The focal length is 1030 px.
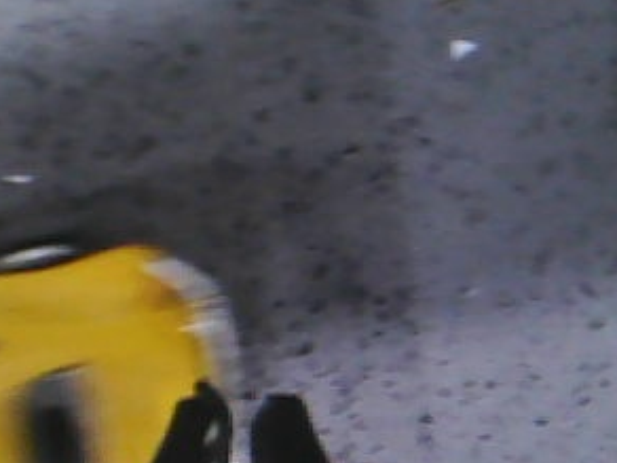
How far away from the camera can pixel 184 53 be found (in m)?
0.154

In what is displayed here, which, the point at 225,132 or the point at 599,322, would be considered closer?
the point at 225,132

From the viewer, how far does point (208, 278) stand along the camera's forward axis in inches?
6.39

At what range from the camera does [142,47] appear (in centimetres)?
15.2

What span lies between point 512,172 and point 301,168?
35 millimetres

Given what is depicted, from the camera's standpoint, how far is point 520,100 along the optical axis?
0.168 m

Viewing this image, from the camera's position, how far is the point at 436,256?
6.71 inches

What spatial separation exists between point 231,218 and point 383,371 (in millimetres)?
37

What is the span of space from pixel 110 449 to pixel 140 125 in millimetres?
48

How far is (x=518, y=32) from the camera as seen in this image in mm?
165

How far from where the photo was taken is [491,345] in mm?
176

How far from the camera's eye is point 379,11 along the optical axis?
160 mm

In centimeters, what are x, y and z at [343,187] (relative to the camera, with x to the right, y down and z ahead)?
(0.5, -0.7, 16.4)

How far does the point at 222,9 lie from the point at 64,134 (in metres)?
0.030

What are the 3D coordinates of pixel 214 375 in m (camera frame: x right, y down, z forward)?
(-0.015, 0.023, 0.166)

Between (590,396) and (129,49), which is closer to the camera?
(129,49)

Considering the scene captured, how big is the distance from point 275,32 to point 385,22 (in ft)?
0.057

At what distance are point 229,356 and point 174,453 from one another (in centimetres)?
6.8

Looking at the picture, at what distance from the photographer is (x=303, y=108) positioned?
16.0 cm

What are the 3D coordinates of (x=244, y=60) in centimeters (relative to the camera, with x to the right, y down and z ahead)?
(-1.0, -2.6, 15.6)

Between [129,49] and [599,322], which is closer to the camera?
[129,49]
